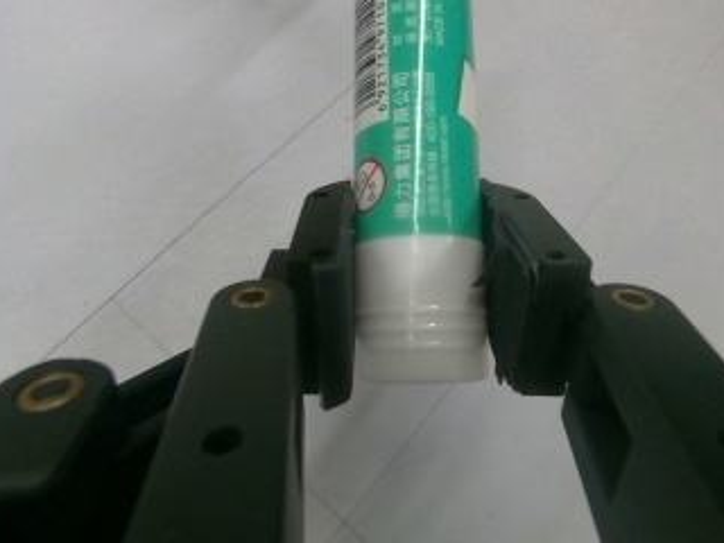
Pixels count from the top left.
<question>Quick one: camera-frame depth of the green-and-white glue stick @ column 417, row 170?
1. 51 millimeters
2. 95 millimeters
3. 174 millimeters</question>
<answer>2.</answer>
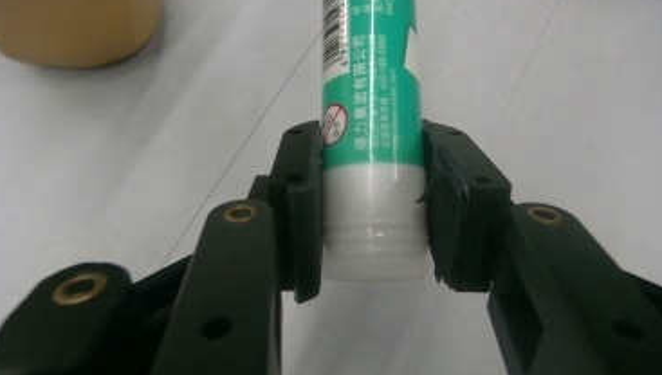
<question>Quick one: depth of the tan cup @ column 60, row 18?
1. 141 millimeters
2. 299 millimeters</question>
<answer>1.</answer>
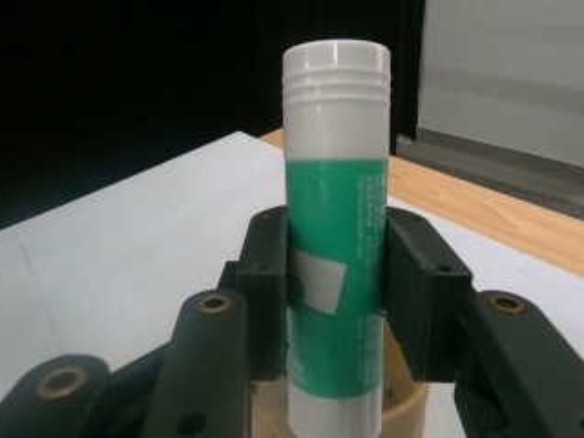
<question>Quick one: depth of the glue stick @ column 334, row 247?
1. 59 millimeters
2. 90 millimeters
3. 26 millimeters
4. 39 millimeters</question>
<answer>2.</answer>
